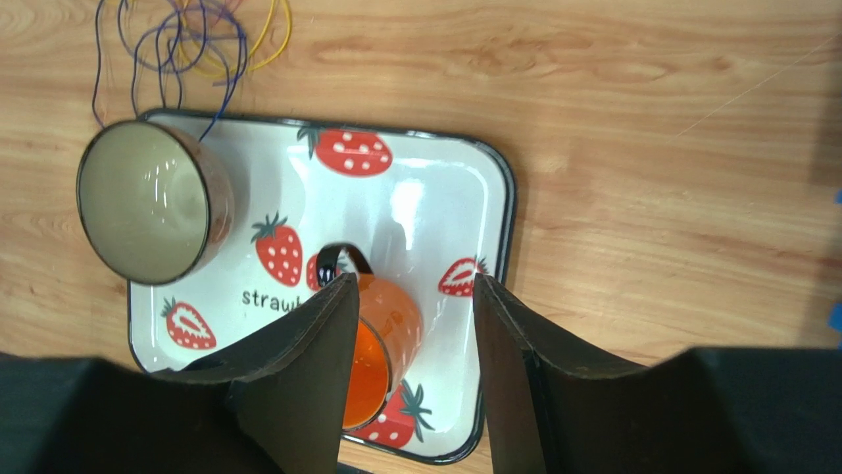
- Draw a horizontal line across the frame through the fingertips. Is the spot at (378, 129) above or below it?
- In the frame, the spot at (378, 129) is above the fingertips.
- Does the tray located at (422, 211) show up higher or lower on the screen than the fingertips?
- In the photo, the tray located at (422, 211) appears higher than the fingertips.
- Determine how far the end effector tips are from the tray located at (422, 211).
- Close to 185 mm.
